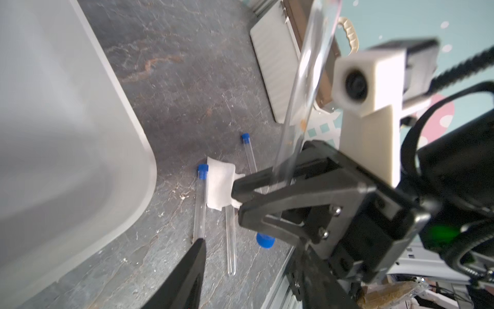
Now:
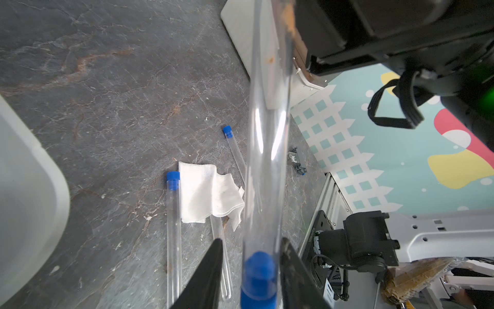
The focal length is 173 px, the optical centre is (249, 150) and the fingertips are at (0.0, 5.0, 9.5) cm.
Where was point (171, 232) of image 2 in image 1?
[197, 212]
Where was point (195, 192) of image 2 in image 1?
[217, 184]
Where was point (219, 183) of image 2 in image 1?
[235, 180]
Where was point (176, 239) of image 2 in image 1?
[200, 218]
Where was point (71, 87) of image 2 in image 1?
[140, 83]
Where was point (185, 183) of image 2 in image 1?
[211, 175]
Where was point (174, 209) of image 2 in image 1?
[201, 195]
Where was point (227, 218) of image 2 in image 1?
[237, 211]
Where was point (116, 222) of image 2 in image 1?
[161, 195]
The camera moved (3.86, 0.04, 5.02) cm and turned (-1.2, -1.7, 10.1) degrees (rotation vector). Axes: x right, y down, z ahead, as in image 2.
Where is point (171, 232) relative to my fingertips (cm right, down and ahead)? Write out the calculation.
Match in image 1: (197, 212)
Lens distortion: small
With the camera's turn undone = (197, 212) rotated by (1.2, 1.7, -10.1) degrees = (214, 215)
Shift in x = 214 - 171 = 43 px
Pixels from centre = 214 - 249 = -35 px
Depth = (focal length × move right - pixels from centre × move ahead) / shift = (173 × 3.86 - (-35) × 5.02) / 43 = (667.78 - (-175.7)) / 43 = 843.48 / 43 = 19.6 cm
Right of the camera ≈ -8.9 cm
Down from the camera ≈ 8.8 cm
Offset = (right, down, depth) - fingertips = (-8.9, 8.8, 19.6) - (0.0, 5.0, 9.5) = (-8.9, 3.8, 10.1) cm
Between the fingers? no
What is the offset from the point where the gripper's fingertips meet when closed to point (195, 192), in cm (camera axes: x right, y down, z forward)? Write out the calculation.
Match in image 1: (217, 184)
Lens distortion: small
With the camera's turn undone = (217, 184) rotated by (1.2, 1.7, -10.1) degrees = (228, 185)
Shift in x = 228 - 195 = 33 px
Pixels from centre = 228 - 249 = -21 px
Depth = (focal length × move right - pixels from centre × move ahead) / shift = (173 × 3.86 - (-21) × 5.02) / 33 = (667.78 - (-105.42)) / 33 = 773.2 / 33 = 23.4 cm
Right of the camera ≈ -7.2 cm
Down from the camera ≈ 5.4 cm
Offset = (right, down, depth) - fingertips = (-7.2, 5.4, 23.4) - (0.0, 5.0, 9.5) = (-7.2, 0.4, 13.9) cm
Between the fingers? no
